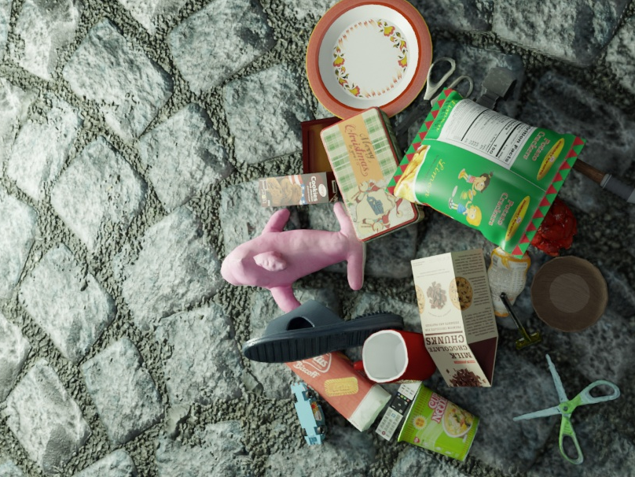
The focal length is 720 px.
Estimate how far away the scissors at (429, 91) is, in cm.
120.1
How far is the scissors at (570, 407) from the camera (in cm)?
111.9
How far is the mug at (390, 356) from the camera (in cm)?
115.3
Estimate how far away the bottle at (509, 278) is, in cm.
113.4
